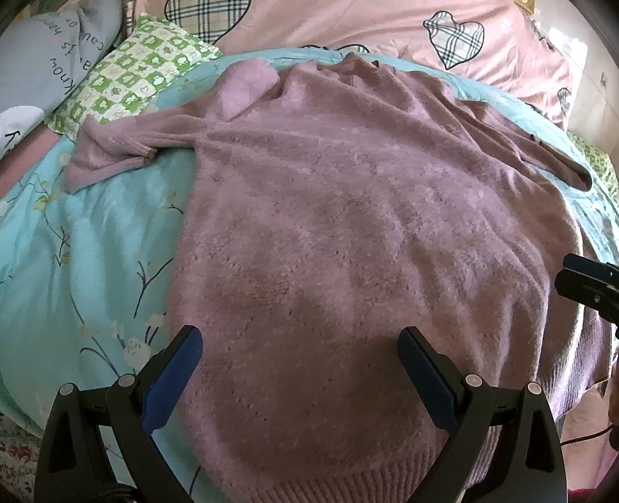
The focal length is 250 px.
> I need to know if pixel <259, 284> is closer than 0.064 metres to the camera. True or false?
false
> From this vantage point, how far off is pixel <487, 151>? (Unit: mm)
233
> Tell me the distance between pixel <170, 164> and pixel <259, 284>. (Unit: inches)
7.4
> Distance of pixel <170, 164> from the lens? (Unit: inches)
8.9
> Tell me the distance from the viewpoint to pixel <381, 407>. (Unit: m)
0.101
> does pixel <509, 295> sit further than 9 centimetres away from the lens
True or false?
true
